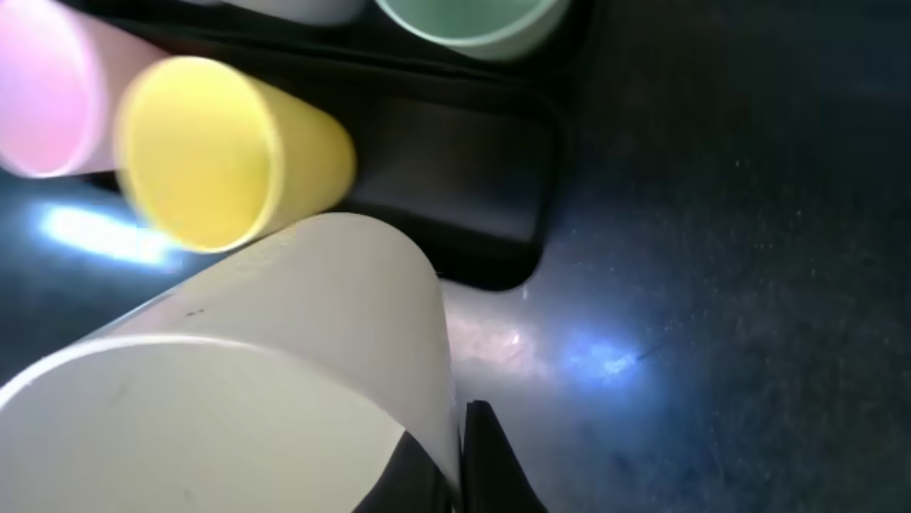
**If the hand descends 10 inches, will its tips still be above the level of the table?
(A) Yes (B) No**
B

